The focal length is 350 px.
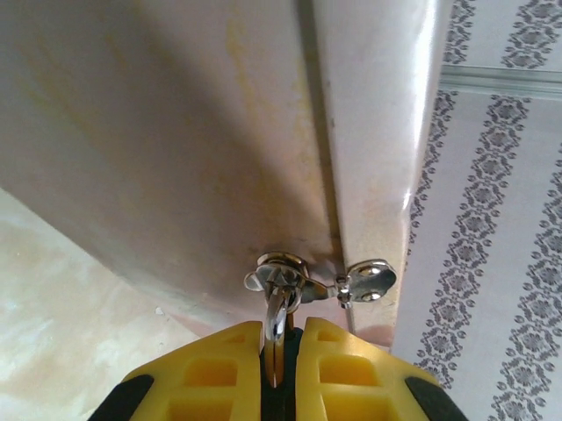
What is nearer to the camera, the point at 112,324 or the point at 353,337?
the point at 353,337

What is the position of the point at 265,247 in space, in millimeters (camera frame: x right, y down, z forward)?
(-2, 8, 81)

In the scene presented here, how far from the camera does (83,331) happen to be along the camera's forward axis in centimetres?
18.3

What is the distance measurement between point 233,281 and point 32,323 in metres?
0.119

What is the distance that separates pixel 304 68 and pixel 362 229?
34 millimetres

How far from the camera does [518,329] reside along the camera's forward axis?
0.600m

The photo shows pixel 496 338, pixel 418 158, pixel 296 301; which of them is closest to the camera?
pixel 418 158

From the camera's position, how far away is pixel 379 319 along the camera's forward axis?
3.84 inches

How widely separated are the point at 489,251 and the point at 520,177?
15.4cm

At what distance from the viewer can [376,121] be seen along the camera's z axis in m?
0.049

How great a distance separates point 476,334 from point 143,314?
0.624 meters

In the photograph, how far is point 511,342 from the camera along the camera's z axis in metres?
0.599

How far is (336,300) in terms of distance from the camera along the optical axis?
0.091 metres

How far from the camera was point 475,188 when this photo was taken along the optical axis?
0.680 meters

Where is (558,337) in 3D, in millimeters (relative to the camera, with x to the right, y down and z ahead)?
(478, 209, 576)

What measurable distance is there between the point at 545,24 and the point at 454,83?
0.183m

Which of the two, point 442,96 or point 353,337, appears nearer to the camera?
point 353,337

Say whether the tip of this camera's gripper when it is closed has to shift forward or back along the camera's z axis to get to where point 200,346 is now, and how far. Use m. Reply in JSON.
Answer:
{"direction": "back", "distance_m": 0.018}

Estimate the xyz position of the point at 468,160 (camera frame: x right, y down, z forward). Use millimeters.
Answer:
(393, -109, 697)

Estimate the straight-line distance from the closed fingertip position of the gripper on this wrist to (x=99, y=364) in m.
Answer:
0.155

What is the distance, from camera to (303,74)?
46mm

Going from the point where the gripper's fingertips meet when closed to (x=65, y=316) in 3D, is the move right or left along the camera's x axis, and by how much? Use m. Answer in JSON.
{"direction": "left", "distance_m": 0.106}

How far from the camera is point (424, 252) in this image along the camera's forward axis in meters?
0.689

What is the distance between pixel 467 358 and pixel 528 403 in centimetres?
10.4

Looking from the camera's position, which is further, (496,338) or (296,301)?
(496,338)

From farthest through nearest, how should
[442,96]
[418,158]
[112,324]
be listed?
[442,96] > [112,324] > [418,158]

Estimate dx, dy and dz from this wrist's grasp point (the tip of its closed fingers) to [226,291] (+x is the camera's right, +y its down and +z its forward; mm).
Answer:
(-16, -10, 13)
